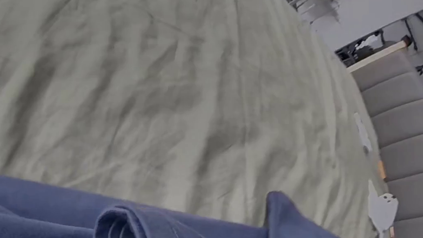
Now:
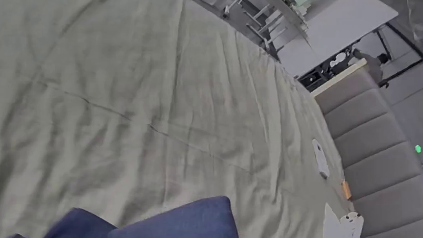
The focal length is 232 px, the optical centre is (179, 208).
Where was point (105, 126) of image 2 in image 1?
[175, 44]
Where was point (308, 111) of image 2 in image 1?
[347, 85]
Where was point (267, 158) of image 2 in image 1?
[325, 121]
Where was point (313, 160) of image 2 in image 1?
[357, 133]
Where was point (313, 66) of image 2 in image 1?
[341, 46]
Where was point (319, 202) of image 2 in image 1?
[364, 176]
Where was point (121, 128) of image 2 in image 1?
[193, 51]
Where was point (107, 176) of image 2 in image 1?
[184, 99]
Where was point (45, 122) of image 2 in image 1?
[101, 26]
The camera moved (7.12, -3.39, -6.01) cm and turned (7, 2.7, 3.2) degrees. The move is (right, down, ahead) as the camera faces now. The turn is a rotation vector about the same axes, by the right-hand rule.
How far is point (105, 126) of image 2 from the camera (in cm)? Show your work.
Same point in image 1: (175, 44)
Lens distortion: too large to triangulate
Depth ~ 27.2 cm
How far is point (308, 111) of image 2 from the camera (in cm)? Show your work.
Same point in image 1: (347, 85)
Lens distortion: too large to triangulate
Depth ~ 84.0 cm
